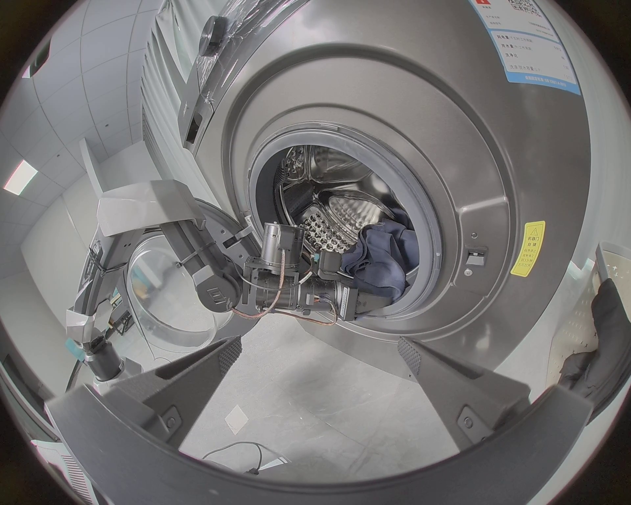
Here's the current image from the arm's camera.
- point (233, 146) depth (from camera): 23.6 cm
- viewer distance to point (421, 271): 17.0 cm
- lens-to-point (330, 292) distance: 23.3 cm
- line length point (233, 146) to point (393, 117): 24.4 cm
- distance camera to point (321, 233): 57.9 cm
